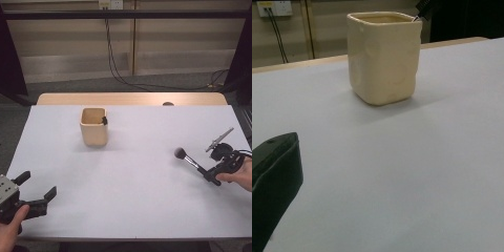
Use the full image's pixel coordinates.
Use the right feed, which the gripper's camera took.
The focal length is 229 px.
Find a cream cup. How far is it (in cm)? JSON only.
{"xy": [384, 56], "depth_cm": 27.6}
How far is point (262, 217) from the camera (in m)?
0.066
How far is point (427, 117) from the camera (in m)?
0.304
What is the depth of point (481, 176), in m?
0.219
